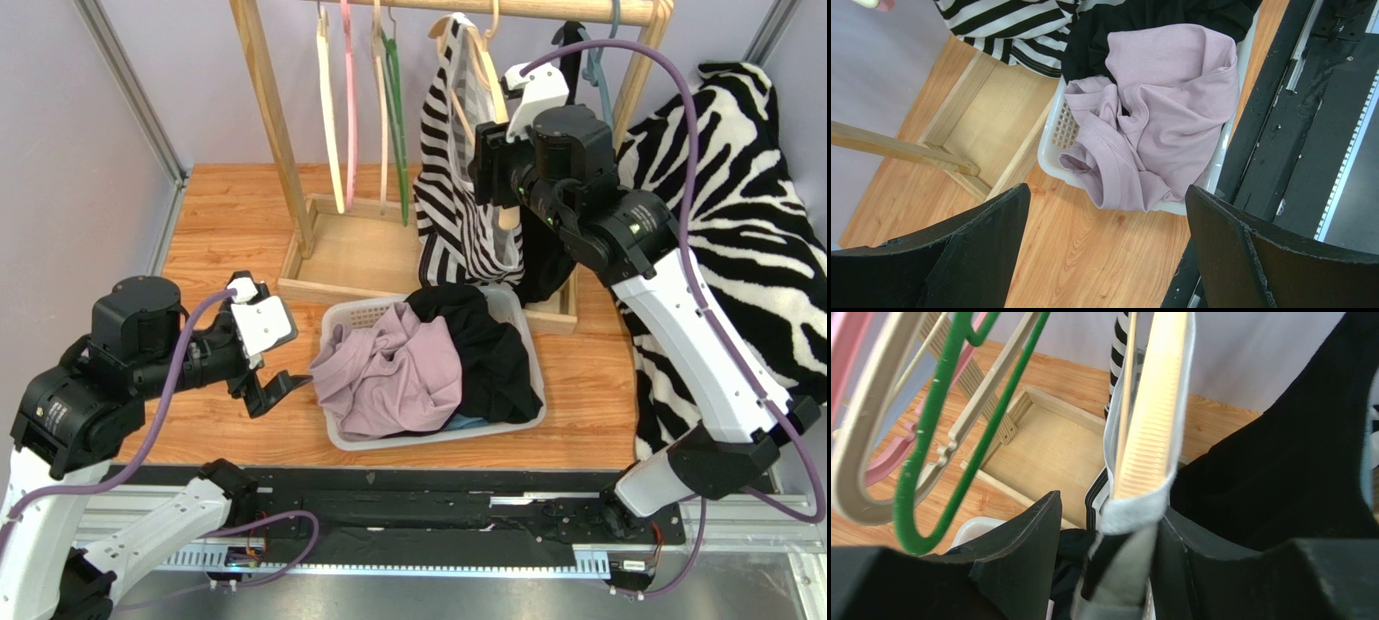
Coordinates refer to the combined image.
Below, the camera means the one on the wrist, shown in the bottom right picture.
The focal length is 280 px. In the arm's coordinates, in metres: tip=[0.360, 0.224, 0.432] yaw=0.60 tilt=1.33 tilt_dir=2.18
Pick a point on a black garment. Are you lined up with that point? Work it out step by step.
Black garment: at (1293, 441)
Where the gripper would land if lowered straight down: (1114, 567)
Error right in the image ≈ 0.171 m
Error up in the image ≈ 0.076 m
Image right, in the arm's axes = (cos(yaw), sin(yaw)) = (cos(0.60), sin(0.60)) = (0.825, 0.565)
Image up, in the arm's axes = (-sin(yaw), cos(yaw)) = (-0.565, 0.825)
Move = error right × image right + error up × image up = 0.171 × (0.825, 0.565) + 0.076 × (-0.565, 0.825) = (0.098, 0.159) m
Target = tip + move = (0.360, 0.224) + (0.098, 0.159) = (0.458, 0.383) m
Distance to move = √(0.098² + 0.159²) = 0.187 m
Lined up (within 0.02 m)? 0.187 ≥ 0.02, so no
